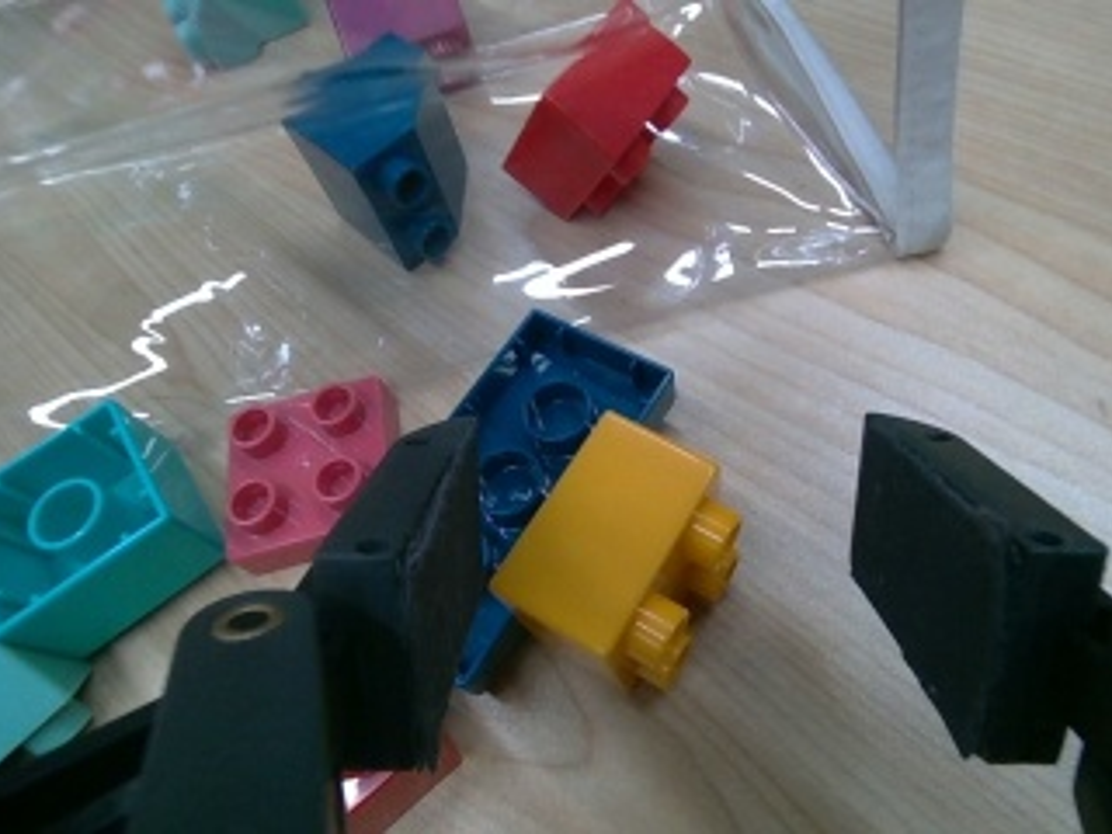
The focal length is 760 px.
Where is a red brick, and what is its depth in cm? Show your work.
Position in the image: (599, 116)
Edge pixels: (556, 77), (649, 155)
Size in pixels = sqrt((649 - 556)**2 + (155 - 77)**2) = 121 px
True size ~ 2.3 cm
Depth = focal length * true size / size in pixels = 760 * 2.3 / 121 = 14.4 cm
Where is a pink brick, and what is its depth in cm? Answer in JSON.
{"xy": [300, 463], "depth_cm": 14.1}
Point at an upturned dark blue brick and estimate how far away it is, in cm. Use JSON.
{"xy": [554, 408], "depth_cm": 14.1}
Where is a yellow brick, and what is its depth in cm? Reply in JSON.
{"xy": [609, 536], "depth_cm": 10.2}
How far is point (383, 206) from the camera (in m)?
0.156
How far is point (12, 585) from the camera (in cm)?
12.6
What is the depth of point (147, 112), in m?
0.216
